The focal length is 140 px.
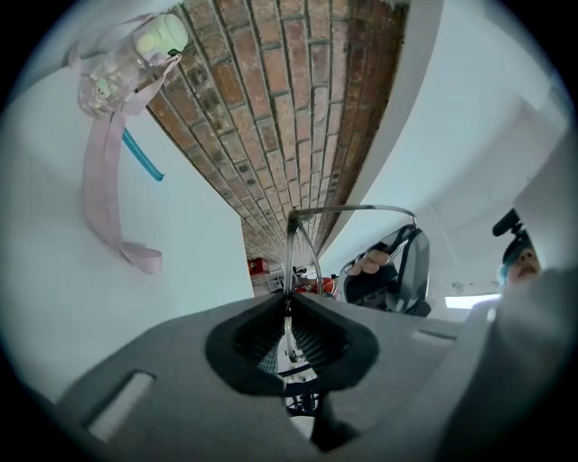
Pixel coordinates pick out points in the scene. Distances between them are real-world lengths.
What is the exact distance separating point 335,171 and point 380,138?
0.935 feet

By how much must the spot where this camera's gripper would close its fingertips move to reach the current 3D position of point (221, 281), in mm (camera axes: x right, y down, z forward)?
(-229, 118, 294)

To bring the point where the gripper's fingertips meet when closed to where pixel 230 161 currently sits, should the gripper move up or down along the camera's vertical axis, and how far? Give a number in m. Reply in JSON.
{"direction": "up", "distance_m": 0.290}

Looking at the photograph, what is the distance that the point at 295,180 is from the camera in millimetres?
653

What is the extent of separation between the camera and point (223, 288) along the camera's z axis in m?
0.40

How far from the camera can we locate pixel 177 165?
30.4 cm

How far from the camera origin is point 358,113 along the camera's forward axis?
1.252 ft

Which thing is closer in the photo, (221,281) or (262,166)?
(221,281)

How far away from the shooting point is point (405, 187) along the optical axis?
0.73 metres

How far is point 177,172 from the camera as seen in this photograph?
0.988ft

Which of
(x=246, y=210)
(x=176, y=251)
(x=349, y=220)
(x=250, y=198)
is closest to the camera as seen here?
(x=176, y=251)

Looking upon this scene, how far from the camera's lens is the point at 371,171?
589 mm

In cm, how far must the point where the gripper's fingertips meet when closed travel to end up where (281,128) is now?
46.6

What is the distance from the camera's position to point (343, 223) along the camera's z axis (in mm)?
1192

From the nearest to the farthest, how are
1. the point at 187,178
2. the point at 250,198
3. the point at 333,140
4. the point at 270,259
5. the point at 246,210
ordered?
the point at 187,178 < the point at 333,140 < the point at 250,198 < the point at 246,210 < the point at 270,259

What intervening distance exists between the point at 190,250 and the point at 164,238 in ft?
0.27

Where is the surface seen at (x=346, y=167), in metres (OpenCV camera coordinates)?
(0.310, -0.335, 0.674)

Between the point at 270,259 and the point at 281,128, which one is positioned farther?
the point at 270,259

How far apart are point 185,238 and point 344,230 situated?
1.29 meters

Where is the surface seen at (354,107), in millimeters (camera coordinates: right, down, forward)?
(230, -428, 360)

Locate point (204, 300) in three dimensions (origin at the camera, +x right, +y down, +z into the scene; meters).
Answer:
(-0.219, 0.185, 0.297)

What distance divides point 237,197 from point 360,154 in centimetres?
65.1

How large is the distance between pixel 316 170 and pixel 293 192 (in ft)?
0.57

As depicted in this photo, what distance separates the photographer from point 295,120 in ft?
1.21

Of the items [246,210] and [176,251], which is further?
[246,210]

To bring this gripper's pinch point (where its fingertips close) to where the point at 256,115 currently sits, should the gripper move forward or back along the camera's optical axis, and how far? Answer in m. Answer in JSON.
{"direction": "forward", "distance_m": 0.210}

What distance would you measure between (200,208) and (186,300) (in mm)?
273
